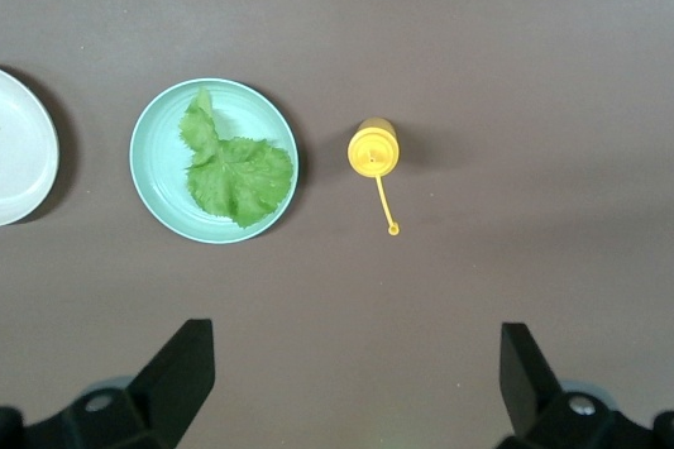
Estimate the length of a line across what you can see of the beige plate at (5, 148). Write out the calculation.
True size ≈ 16.2 cm
Opposite edges: (22, 84), (22, 219)
Apparent size = 219 - 84 = 135 px
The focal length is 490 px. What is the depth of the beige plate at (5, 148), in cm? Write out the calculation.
Distance from the camera = focal length * true size / apparent size = 490 * 16.2 / 135 = 58.8 cm
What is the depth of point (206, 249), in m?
0.620
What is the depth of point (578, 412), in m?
0.101
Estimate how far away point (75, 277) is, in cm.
62.5
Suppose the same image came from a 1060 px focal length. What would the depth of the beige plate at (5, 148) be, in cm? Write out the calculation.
Distance from the camera = focal length * true size / apparent size = 1060 * 16.2 / 135 = 127.2 cm
